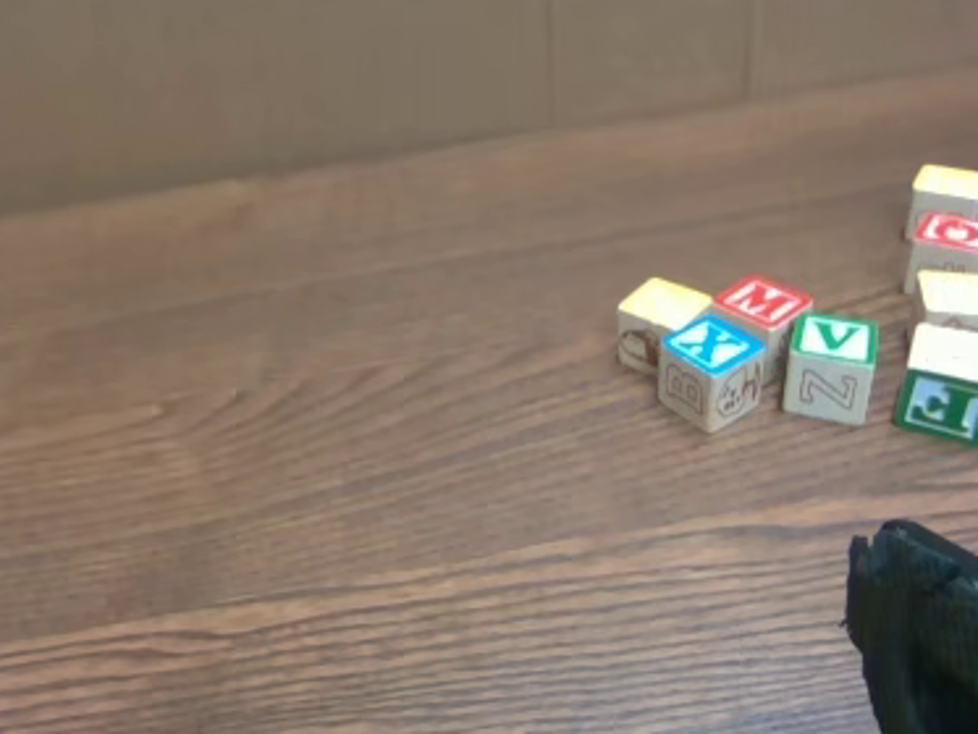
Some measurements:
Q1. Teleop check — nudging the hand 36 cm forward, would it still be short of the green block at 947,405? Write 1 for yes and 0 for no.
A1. 0

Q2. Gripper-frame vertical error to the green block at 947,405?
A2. down: 11.2 cm

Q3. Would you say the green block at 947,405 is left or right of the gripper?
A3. right

